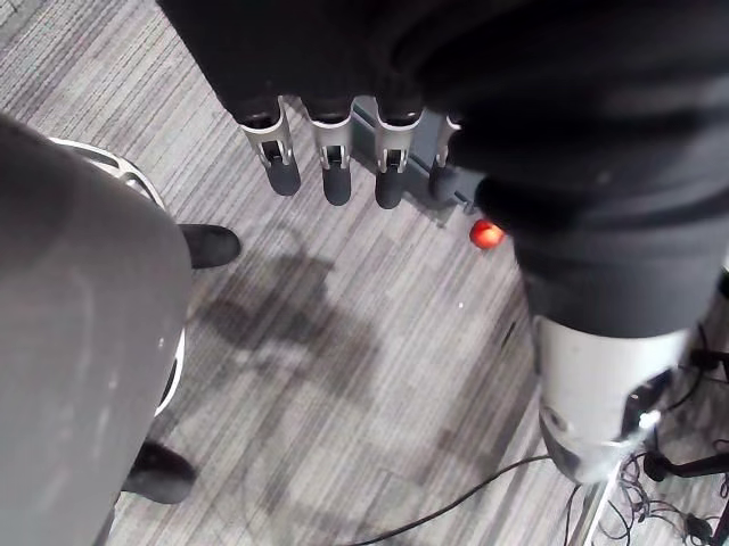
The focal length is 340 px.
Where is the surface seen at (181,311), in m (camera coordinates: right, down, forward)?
(-0.087, 0.013, 0.156)

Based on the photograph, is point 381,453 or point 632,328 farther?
point 381,453

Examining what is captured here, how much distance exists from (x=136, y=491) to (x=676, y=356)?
0.666 m

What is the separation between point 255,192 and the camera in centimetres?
57.2

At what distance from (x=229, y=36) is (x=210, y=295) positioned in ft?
1.779

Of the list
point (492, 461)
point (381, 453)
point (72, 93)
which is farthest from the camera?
point (492, 461)

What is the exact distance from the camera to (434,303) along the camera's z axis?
2.276ft

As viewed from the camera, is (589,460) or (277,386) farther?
(277,386)

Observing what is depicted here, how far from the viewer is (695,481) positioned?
925 mm

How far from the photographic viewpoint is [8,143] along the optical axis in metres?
0.092

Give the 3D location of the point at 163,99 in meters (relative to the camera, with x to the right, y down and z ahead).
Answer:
(-0.316, -0.273, 0.520)

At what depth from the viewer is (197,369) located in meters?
0.557

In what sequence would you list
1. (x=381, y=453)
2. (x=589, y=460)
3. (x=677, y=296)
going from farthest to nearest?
(x=381, y=453) > (x=589, y=460) > (x=677, y=296)

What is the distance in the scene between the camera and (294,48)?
0.075 m

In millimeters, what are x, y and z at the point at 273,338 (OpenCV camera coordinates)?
(-173, 96, 594)

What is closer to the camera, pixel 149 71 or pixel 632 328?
pixel 632 328

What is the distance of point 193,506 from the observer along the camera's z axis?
0.554 meters

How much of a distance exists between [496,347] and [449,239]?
0.827 feet

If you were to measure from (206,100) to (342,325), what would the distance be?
42.2cm

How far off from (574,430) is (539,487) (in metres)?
0.841

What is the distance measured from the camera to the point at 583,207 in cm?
6.1

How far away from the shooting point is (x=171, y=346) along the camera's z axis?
0.490ft

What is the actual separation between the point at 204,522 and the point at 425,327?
495mm
